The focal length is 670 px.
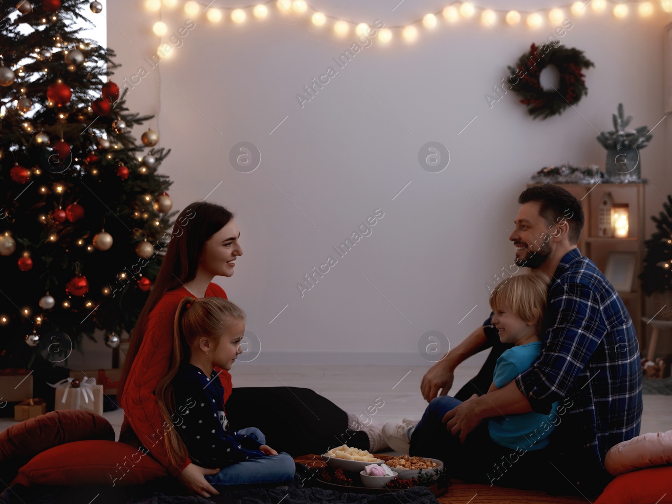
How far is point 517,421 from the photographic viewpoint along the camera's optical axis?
6.79 ft

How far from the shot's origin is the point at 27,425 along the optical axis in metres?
2.04

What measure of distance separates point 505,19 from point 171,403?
153 inches

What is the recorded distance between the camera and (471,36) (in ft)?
15.5

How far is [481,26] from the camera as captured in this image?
4.71 metres

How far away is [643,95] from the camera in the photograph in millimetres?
4680

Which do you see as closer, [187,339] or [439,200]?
[187,339]

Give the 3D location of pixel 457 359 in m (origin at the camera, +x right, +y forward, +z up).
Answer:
(0.45, 2.48, -0.40)

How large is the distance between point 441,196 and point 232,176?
58.5 inches

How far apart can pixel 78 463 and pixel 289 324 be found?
282cm

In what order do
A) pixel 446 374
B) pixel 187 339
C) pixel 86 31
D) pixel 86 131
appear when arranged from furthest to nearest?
pixel 86 31, pixel 86 131, pixel 446 374, pixel 187 339

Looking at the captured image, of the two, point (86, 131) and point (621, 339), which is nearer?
point (621, 339)

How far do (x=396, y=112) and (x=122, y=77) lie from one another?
188 cm

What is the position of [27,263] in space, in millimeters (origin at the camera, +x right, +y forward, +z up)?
(-1418, 3078, -52)

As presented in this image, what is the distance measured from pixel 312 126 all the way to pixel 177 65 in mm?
1038

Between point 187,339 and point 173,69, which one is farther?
point 173,69

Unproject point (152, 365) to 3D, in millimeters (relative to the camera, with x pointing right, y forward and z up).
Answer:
(-521, 1904, -324)

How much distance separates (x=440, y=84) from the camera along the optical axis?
4.72 meters

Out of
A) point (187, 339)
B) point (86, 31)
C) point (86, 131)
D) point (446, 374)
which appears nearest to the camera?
point (187, 339)

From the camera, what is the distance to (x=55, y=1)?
10.6ft

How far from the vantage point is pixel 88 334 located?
3401mm

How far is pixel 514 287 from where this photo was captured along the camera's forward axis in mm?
2071

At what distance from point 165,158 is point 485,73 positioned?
2.33 meters
